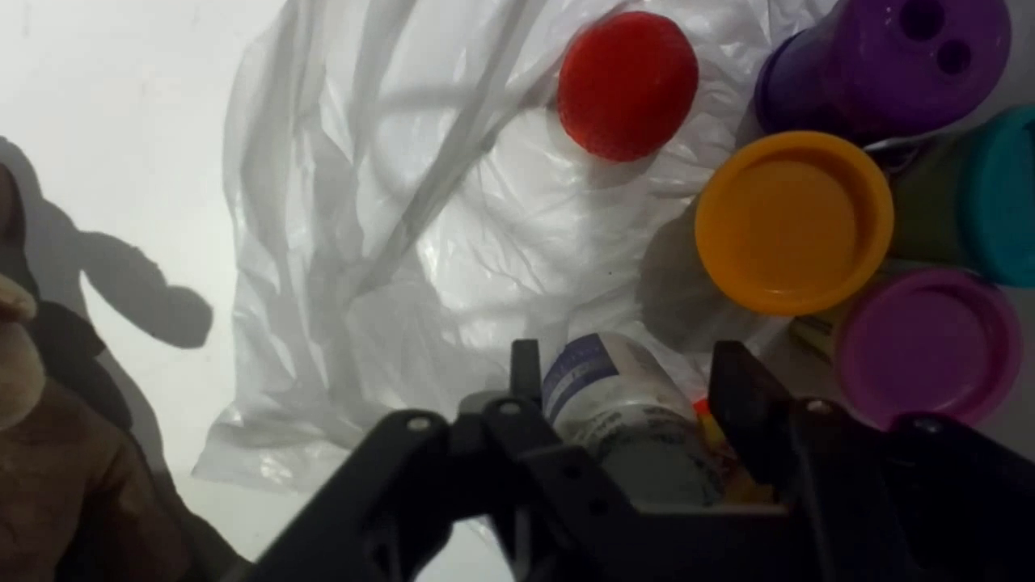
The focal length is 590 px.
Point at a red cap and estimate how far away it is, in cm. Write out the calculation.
Position in the image: (627, 90)
Edge pixels: (562, 64), (690, 106)
Span in pixels = sqrt((690 - 562)^2 + (106 - 64)^2) = 135 px
Physical span: about 4.1 cm
Distance from the camera = focal length * physical span / span in pixels = 590 * 4.1 / 135 = 17.9 cm
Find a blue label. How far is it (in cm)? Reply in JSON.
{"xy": [584, 364], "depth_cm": 19.1}
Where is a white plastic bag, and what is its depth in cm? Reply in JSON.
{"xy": [443, 237], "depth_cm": 21.6}
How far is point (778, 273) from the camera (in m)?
0.17
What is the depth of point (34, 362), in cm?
17.6
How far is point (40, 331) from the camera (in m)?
0.23
